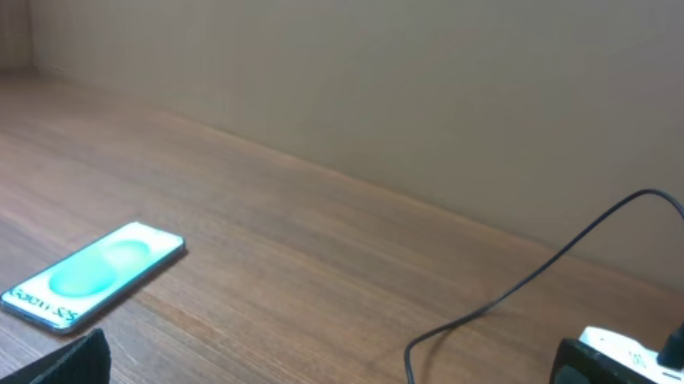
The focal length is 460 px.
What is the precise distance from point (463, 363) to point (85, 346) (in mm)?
339

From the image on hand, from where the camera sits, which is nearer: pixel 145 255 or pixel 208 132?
pixel 145 255

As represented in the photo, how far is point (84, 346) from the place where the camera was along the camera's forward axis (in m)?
0.09

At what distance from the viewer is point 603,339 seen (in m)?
0.38

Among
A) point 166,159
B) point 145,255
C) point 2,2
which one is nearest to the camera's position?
point 145,255

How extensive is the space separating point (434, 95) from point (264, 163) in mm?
258

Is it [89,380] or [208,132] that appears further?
[208,132]

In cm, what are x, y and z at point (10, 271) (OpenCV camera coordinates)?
(-27.5, 6.6, 37.1)

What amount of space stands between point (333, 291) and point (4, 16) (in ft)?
2.90

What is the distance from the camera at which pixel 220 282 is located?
0.41m

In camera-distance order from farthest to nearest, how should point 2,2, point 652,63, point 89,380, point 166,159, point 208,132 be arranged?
point 2,2 > point 208,132 > point 166,159 > point 652,63 > point 89,380

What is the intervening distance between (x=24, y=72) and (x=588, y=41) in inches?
37.99

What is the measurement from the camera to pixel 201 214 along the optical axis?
0.51 m

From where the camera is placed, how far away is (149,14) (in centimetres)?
76.6

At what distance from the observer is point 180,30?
748 millimetres

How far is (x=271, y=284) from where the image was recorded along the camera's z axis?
41.9 cm

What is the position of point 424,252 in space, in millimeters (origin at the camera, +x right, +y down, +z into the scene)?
(92, 68, 519)

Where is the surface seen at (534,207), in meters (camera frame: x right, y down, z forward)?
(0.244, 0.020, 0.588)

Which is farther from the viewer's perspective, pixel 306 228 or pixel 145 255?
pixel 306 228

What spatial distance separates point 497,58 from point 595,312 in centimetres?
30.3

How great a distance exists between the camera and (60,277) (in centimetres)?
36.6

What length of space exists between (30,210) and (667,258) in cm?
70.5

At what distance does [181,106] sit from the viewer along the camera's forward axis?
2.615 feet
